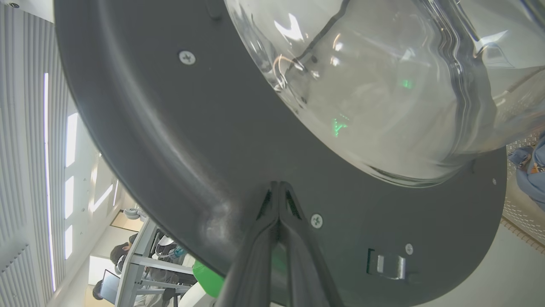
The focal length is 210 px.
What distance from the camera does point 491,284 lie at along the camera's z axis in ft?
1.188
